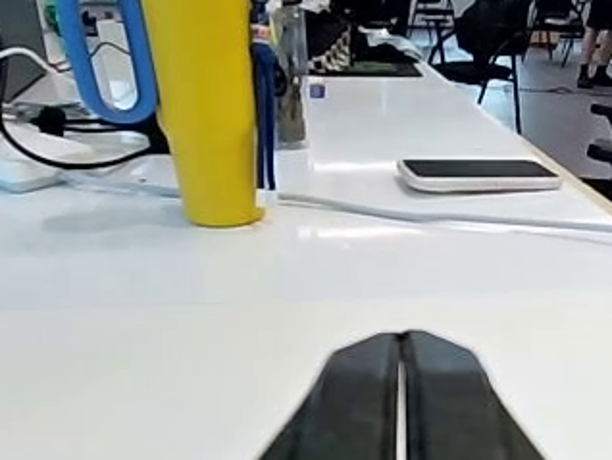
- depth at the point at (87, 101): 47 centimetres
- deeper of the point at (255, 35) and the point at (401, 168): The point at (401, 168)
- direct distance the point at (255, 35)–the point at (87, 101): 13 centimetres
